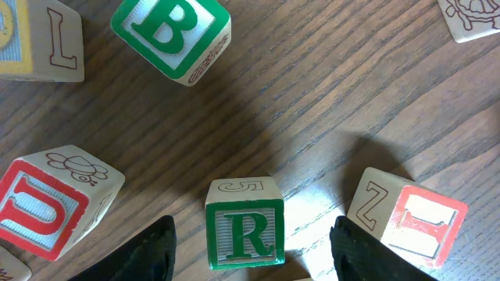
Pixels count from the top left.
- To push the yellow-faced cube at x=41, y=24 off the farther of the photo's left and right edges, which side of it do I poke, right or left? Format: JSON
- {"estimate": "left"}
- To give the green-lettered cube at x=244, y=204 more sideways clearance from the yellow-faced cube at x=41, y=24, which way should the green-lettered cube at x=244, y=204 be slid in the image, left or right? Format: JSON
- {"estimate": "right"}
